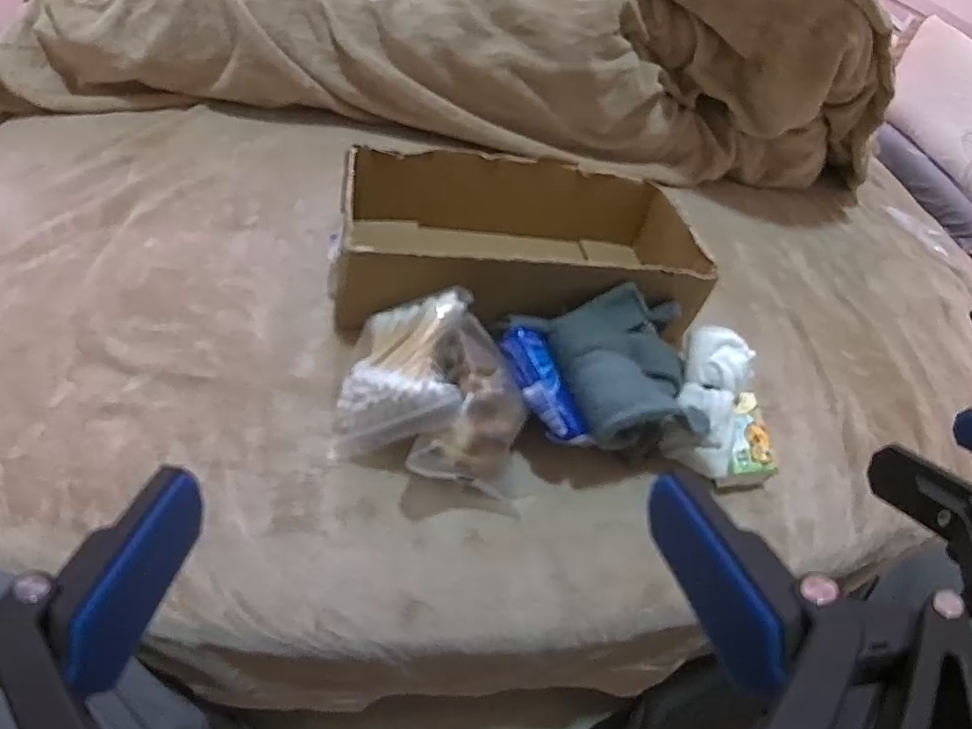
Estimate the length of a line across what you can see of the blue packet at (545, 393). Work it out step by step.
True span ≈ 7.2 cm
Edge pixels: (514, 326), (569, 444)
Span in the image = √((569 − 514)² + (444 − 326)²) = 130 px
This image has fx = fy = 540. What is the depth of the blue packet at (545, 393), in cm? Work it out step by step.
Distance from the camera = focal length × true span / span in the image = 540 × 7.2 / 130 = 29.9 cm
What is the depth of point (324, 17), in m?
0.491
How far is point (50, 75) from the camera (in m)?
0.515
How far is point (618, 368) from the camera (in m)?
0.284
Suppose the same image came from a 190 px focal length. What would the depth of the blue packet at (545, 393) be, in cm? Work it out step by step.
Distance from the camera = focal length × true span / span in the image = 190 × 7.2 / 130 = 10.5 cm
